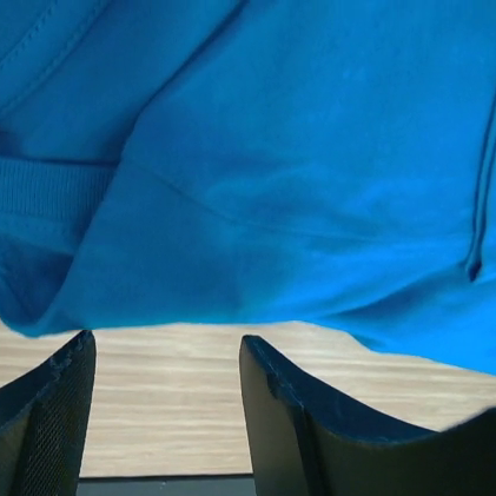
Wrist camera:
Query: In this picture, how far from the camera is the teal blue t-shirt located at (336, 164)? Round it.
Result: I'd estimate 14 cm.
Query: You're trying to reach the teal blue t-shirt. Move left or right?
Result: It's right for the teal blue t-shirt.
